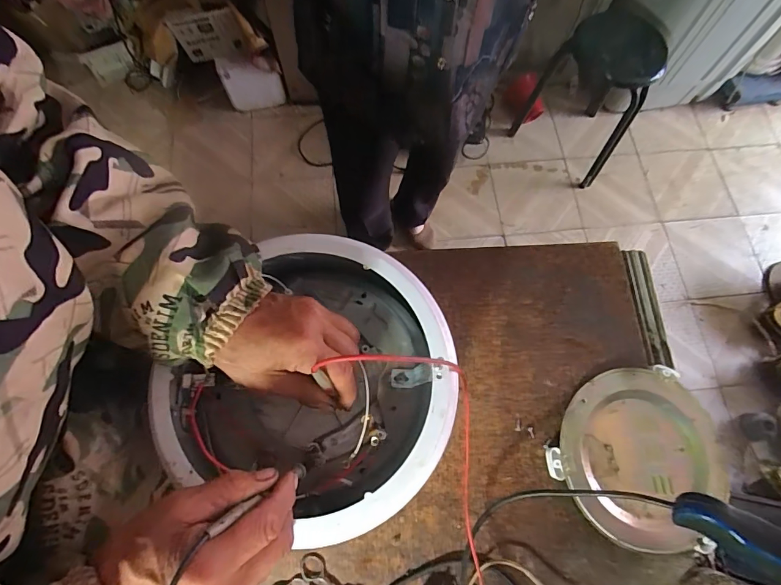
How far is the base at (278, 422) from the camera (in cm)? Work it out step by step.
Edge pixels: (301, 234), (301, 549)
Actual span ≈ 28.2 cm
Span in the image = 549 − 234 = 315 px
Focal length ≈ 420 px
Distance from the camera = focal length × actual span ÷ span in the image = 420 × 28.2 ÷ 315 = 37.6 cm
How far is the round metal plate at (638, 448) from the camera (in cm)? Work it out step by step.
Edge pixels: (652, 365), (651, 553)
Actual span ≈ 22.9 cm
Span in the image = √((652 − 651)² + (553 − 365)²) = 188 px
Distance from the camera = focal length × actual span ÷ span in the image = 420 × 22.9 ÷ 188 = 51.2 cm
